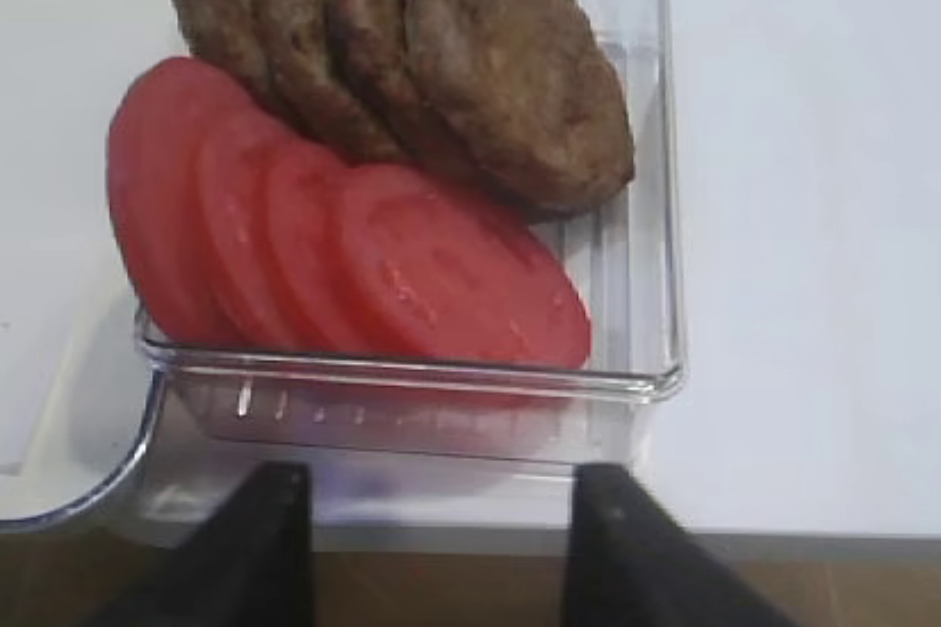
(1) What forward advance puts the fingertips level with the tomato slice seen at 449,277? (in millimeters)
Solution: 177 millimeters
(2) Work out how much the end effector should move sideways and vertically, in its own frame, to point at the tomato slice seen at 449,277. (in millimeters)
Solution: right 3 millimeters and down 32 millimeters
